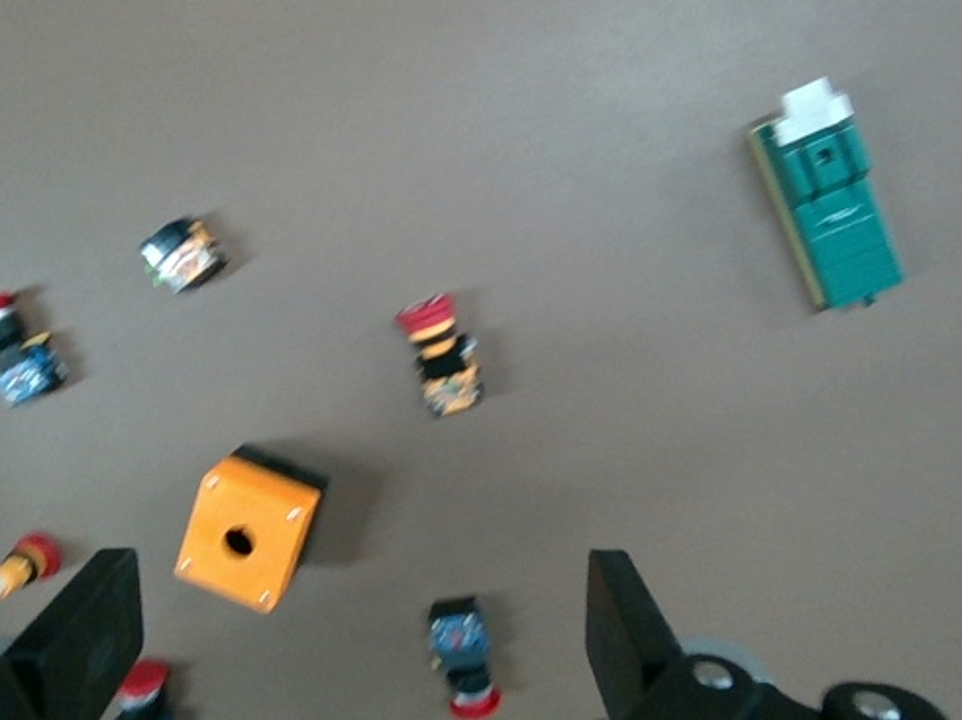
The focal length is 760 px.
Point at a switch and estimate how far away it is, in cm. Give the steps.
Position in the image: (825, 201)
Opposite edges: (789, 92), (859, 303)
Size in the image = √((859 − 789)² + (303 − 92)²) = 222 px
Actual size ≈ 13.4 cm
Distance = focal length × actual size ÷ size in the image = 760 × 13.4 ÷ 222 = 45.9 cm
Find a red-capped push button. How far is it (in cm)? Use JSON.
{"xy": [464, 658], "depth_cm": 52.8}
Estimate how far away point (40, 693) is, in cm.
11.2
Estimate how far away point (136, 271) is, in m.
0.549
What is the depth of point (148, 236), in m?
0.544
